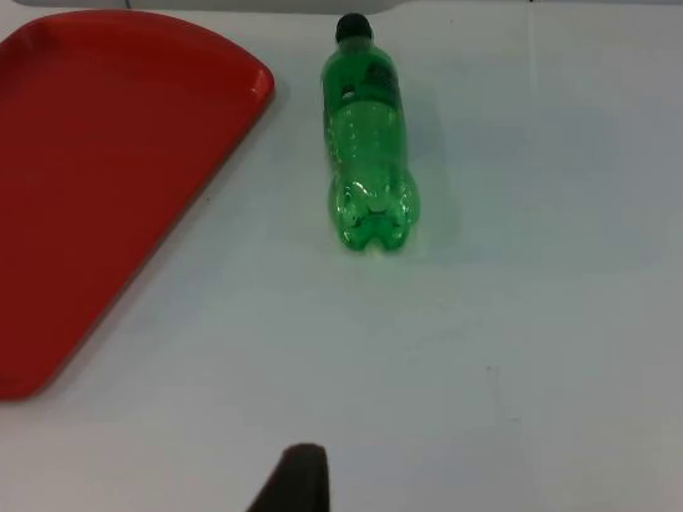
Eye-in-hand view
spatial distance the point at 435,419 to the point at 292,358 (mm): 95
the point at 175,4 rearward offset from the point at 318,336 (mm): 301
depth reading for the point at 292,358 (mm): 458
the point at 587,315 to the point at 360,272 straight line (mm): 146
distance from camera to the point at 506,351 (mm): 451
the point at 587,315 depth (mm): 466
